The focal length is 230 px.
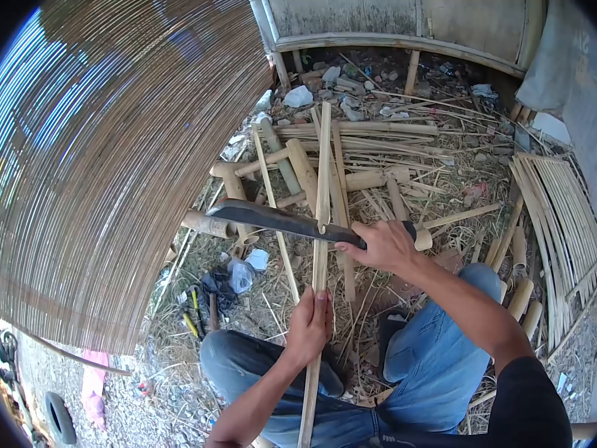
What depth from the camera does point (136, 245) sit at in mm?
836

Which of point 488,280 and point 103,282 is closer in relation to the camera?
point 488,280

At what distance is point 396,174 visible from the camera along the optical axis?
0.940 meters

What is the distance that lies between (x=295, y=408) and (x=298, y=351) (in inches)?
5.89

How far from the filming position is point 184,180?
101.4cm

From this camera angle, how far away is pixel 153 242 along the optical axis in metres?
0.924

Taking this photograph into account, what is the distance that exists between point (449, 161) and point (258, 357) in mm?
1216

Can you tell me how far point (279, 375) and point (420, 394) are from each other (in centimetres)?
28.6

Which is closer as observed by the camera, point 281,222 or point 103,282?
point 281,222

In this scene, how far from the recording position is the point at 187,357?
83.3cm

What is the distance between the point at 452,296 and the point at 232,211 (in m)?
0.393

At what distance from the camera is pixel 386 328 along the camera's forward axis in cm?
74.6

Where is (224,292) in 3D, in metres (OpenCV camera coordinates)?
(-0.325, 0.298, 0.936)

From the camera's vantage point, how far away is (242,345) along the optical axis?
40.4cm

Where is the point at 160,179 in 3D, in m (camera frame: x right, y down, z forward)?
(-0.620, -0.201, 0.881)

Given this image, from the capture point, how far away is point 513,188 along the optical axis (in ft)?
2.523

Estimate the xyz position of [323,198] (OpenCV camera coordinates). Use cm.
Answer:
(4.5, -4.6, 41.5)

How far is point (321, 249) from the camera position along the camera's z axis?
0.396 m

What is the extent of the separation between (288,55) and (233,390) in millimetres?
2102

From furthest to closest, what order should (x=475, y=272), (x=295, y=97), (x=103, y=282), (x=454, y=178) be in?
(x=295, y=97) > (x=454, y=178) > (x=103, y=282) > (x=475, y=272)

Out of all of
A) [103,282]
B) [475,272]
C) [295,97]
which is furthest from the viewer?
[295,97]

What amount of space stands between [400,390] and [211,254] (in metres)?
1.022

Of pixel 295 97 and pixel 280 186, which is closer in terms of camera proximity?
pixel 280 186
